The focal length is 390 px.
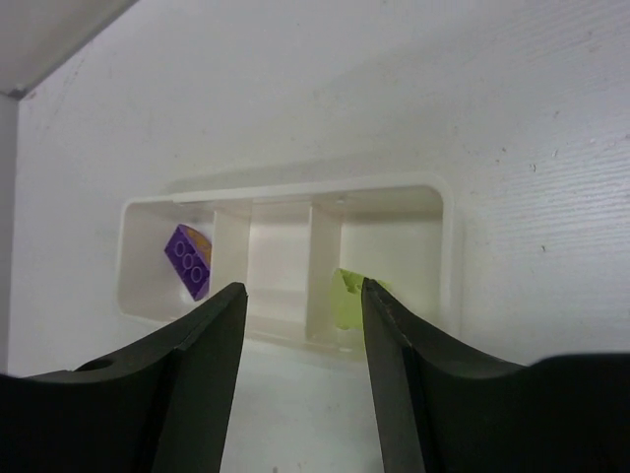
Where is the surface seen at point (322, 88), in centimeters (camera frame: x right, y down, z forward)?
(0.4, -11.4, 29.3)

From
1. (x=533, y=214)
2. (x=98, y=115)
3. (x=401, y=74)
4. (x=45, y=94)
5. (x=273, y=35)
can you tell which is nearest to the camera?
(x=533, y=214)

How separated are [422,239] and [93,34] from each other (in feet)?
1.75

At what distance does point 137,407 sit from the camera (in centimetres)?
6.0

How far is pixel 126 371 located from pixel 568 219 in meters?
0.21

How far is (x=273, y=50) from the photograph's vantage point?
0.33 metres

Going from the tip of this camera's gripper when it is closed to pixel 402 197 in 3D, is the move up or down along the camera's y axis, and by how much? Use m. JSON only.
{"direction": "up", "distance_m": 0.041}

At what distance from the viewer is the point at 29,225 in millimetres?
583

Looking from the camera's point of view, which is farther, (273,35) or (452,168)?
(273,35)

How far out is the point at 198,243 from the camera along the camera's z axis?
1.073 feet

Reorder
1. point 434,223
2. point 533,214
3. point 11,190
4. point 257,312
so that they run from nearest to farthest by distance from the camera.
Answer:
point 533,214
point 434,223
point 257,312
point 11,190

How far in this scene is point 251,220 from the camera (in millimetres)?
312

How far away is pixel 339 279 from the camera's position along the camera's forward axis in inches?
9.48

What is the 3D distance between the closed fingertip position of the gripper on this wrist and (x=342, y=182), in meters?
0.07

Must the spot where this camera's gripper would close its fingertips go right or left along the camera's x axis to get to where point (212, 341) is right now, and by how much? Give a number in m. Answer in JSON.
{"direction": "left", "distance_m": 0.022}

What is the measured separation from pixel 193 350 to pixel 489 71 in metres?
0.23

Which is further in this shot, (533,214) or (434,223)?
(434,223)

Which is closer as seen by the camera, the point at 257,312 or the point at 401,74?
the point at 401,74

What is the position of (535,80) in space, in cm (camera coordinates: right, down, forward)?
(12.1, -8.8, 21.2)

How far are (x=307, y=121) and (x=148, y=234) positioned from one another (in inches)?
6.64

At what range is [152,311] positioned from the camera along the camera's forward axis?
0.33 m

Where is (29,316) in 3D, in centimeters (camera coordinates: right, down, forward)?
(-41.6, 11.2, 55.5)

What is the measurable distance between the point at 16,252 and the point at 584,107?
2.419 ft

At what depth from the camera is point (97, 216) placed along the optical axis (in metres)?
0.47

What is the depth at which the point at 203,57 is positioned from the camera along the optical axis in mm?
378

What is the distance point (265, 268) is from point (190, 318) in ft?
0.65

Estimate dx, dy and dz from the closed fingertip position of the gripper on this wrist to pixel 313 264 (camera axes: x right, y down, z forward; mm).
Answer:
(3, -4, 90)
